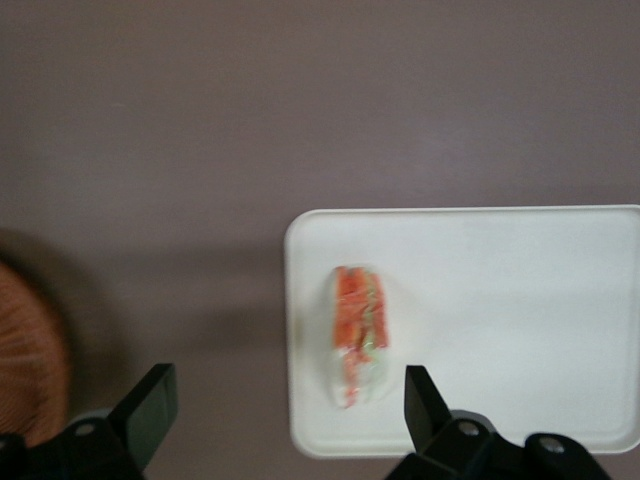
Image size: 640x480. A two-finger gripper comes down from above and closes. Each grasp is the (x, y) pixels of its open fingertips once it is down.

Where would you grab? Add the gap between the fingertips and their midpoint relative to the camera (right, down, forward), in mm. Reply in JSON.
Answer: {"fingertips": [[322, 332], [394, 335]], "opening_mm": 72, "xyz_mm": [36, 89, 390]}

